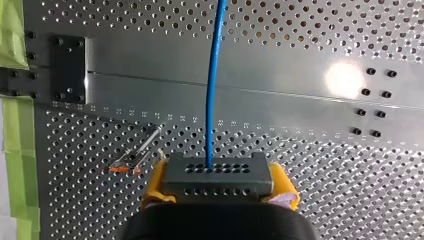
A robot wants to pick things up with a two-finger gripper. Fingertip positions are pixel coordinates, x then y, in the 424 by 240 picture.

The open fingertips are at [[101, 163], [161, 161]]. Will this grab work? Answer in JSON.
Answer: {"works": true}

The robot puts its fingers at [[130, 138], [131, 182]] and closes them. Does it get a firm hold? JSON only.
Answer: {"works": true}

